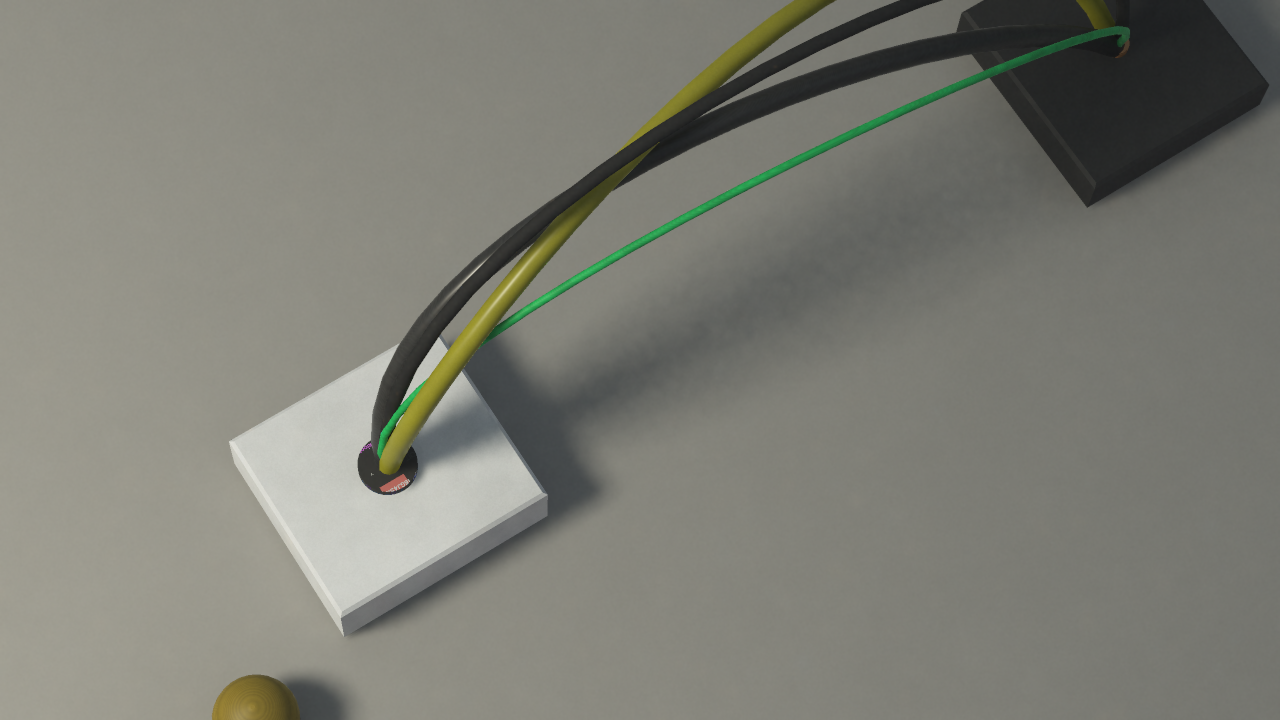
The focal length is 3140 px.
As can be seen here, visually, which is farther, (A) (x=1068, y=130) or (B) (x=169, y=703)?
(A) (x=1068, y=130)

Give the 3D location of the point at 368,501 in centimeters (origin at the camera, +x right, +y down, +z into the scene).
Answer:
(-13.4, 7.0, 155.3)

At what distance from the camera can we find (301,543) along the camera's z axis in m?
1.544

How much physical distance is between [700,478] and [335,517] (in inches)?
7.47

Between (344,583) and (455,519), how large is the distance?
63mm

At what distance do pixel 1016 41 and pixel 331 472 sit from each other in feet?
1.320

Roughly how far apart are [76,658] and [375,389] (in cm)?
19.9

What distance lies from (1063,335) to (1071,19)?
6.82 inches

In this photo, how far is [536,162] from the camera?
166.5 cm

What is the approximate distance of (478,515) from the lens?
1.553 meters

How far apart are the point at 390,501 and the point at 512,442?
6.8cm

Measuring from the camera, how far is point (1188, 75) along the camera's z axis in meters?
1.666

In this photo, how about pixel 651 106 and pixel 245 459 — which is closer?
pixel 245 459

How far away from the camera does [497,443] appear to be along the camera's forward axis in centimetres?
156.7

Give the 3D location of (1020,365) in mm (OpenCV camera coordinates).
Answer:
(198, 3, 1632)

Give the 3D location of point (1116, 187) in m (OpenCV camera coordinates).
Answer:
(0.253, -0.091, 1.664)

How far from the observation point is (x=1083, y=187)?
1.654 m

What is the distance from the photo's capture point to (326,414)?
156.9cm

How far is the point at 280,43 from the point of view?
66.34 inches

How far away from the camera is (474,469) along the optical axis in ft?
5.123
